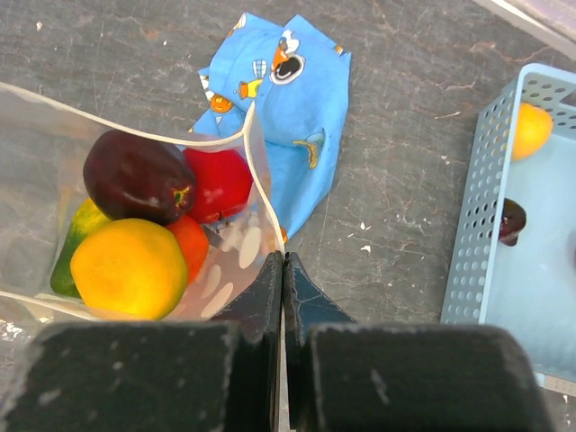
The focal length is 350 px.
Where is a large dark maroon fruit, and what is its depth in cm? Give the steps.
Position in the image: (139, 177)
Edge pixels: (83, 166), (193, 194)
Size in the image = sqrt((193 - 83)^2 + (194 - 166)^2) = 114 px
Physical size: about 7.3 cm
Distance = focal length * physical size / size in the image = 350 * 7.3 / 114 = 22.4 cm
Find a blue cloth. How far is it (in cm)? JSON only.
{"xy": [286, 67], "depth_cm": 37.2}
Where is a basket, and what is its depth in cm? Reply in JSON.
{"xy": [518, 288], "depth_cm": 38.8}
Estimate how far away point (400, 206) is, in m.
0.396
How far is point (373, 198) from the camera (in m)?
0.395
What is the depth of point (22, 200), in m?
0.368
